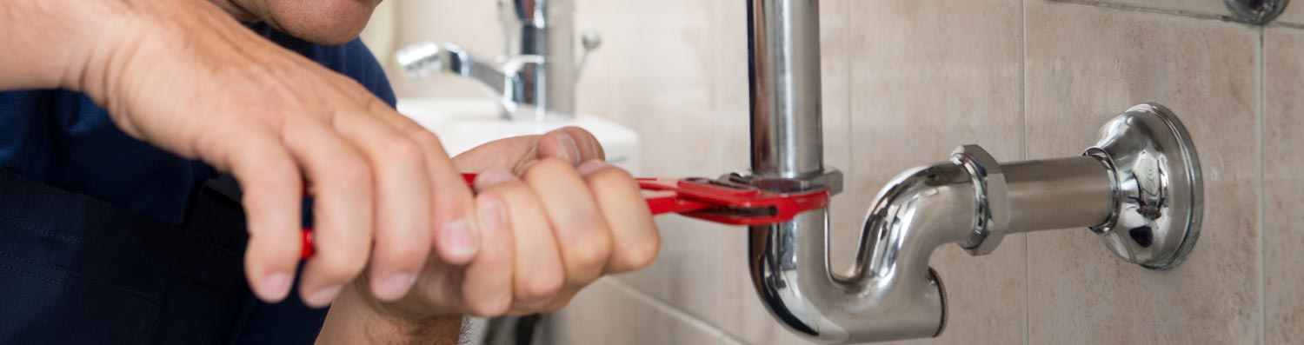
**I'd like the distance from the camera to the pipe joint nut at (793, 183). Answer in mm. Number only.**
789

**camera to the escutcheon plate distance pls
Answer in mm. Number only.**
863

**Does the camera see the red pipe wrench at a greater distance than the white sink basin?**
Nope.

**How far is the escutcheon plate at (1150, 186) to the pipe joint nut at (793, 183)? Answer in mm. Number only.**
187

